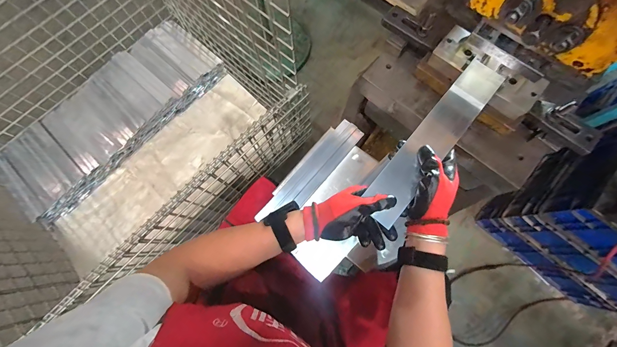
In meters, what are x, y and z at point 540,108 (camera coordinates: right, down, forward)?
(0.398, -0.112, 0.459)

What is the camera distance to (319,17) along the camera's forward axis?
1.425 m

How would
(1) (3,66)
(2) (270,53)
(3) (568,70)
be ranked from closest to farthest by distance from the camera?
(3) (568,70), (2) (270,53), (1) (3,66)

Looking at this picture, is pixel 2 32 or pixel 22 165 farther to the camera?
pixel 22 165

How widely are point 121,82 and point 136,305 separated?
1277 mm

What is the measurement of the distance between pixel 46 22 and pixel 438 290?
4.235 ft

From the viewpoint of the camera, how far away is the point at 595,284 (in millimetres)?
875

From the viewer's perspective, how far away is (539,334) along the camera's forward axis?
98.7cm

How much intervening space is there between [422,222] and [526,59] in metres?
0.281

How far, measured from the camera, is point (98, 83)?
1118mm

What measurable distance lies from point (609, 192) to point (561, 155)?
36.8 cm

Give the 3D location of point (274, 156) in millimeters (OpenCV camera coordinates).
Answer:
(-126, -61, 990)

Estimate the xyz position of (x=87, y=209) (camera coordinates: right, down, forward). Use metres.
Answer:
(-0.850, 0.136, 1.027)

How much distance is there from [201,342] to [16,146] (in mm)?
1279

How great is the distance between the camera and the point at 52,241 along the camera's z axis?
0.931 meters

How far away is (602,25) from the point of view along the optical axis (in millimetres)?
269

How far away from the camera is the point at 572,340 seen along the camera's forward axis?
1039mm

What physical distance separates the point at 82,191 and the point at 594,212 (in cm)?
158.1

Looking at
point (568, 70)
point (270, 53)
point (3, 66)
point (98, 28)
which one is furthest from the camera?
point (98, 28)

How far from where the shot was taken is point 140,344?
0.228 metres

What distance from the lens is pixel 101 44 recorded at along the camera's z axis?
1016 mm

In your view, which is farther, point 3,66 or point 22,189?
point 22,189
